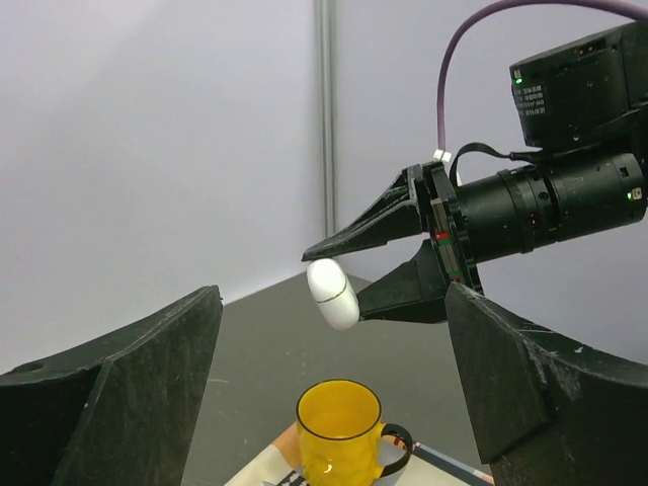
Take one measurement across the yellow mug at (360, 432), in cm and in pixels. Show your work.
Physical size ~ 11.0 cm
Edges: (298, 432), (408, 432)
Size in the image = 408 - 298 = 110 px
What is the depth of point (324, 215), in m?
1.034
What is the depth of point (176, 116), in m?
0.705
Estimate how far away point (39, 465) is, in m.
0.063
